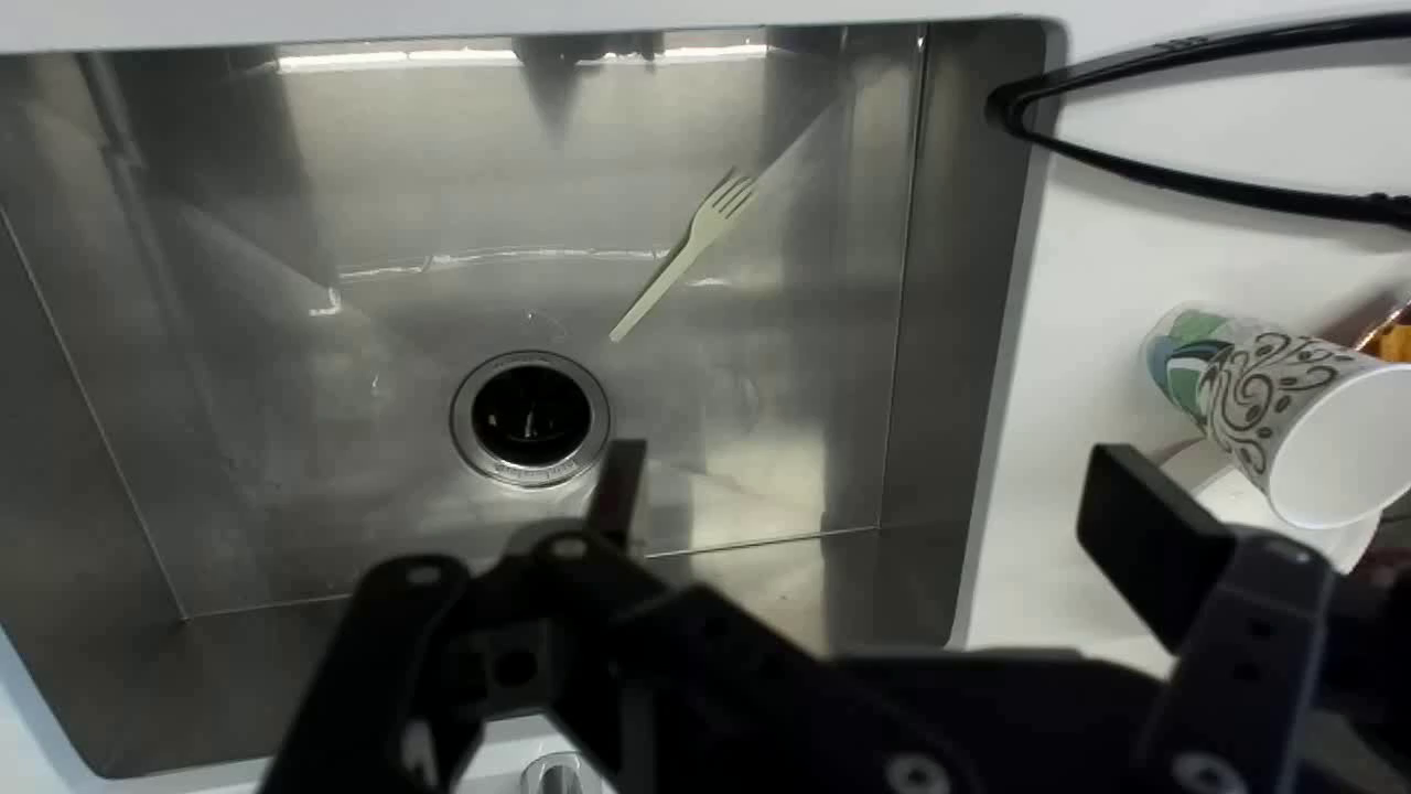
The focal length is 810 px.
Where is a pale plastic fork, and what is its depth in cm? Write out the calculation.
Pixel: (684, 254)
Endpoints: (611, 338), (749, 177)
Apparent span = sqrt((749 - 611)^2 + (338 - 177)^2) = 212 px
True span ≈ 15.1 cm
Distance = focal length * true span / apparent span = 810 * 15.1 / 212 = 57.7 cm
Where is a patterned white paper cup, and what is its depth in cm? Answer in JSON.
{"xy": [1268, 403], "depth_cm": 37.4}
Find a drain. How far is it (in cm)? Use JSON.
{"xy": [530, 418], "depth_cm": 61.6}
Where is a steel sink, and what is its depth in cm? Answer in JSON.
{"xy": [772, 375], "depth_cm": 62.6}
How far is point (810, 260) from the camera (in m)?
0.59
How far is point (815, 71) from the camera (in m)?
0.52
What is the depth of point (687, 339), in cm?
60.0
